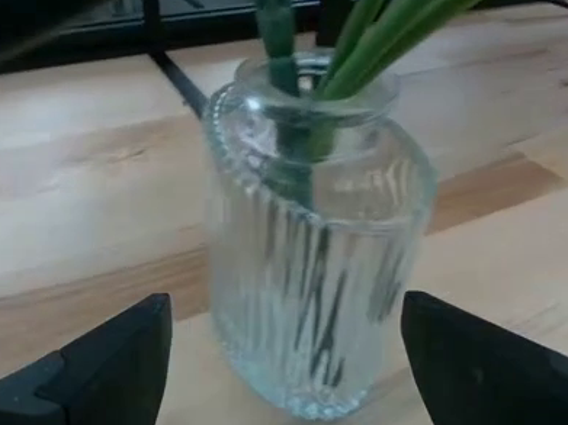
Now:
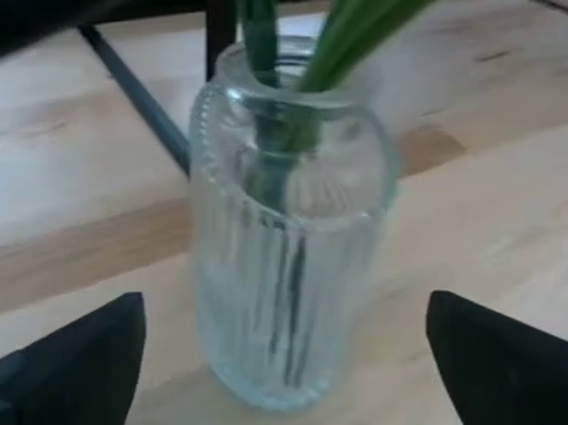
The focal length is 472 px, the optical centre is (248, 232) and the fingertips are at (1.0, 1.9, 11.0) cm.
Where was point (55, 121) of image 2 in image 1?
[134, 147]
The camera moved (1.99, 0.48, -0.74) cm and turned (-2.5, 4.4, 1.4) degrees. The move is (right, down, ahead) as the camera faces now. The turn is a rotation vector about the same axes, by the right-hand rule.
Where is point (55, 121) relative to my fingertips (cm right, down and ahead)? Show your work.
Same point in image 1: (134, 147)
Lens distortion: small
With the camera's turn undone = (134, 147) rotated by (2.5, -4.4, -1.4) degrees = (91, 127)
Shift in x = 91 - 55 = 36 px
Pixels from centre = 91 - 248 = -157 px
Depth = (focal length · move right - pixels from centre · move ahead) / shift = (472 · 1.99 - (-157) · (-0.74)) / 36 = (939.28 - 116.18) / 36 = 823.1 / 36 = 22.9 cm
Right of the camera = (x - centre x) · depth / focal length = (55 - 248) · 22.9 / 472 = -9.4 cm
Down from the camera = (y - centre y) · depth / focal length = (121 - 232) · 22.9 / 472 = -5.4 cm
Offset = (right, down, depth) - fingertips = (-9.4, -5.4, 22.9) - (1.0, 1.9, 11.0) = (-10.4, -7.3, 11.9) cm
Between the fingers? no
